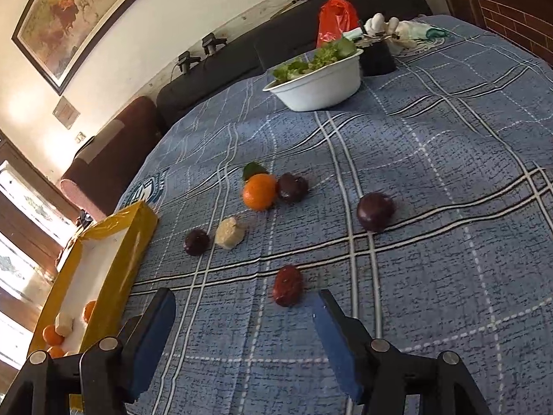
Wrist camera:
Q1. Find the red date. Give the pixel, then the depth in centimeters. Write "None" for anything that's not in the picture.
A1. (287, 286), 17.3 cm

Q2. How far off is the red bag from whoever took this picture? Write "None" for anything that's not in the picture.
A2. 73.5 cm

